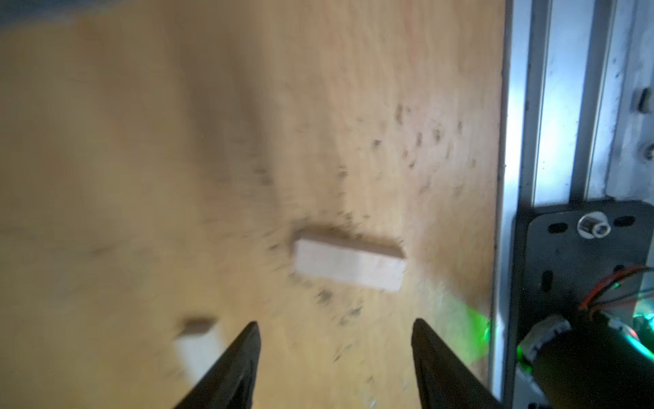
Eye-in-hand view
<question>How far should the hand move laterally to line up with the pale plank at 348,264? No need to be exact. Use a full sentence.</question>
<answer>Seen from the wrist camera, the pale plank at 348,264 is offset from the fingertips by 1 cm to the right.</answer>
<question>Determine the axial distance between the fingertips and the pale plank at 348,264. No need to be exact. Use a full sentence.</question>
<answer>In the pointing direction, the distance still to close between the jaws and the pale plank at 348,264 is 6 cm.</answer>
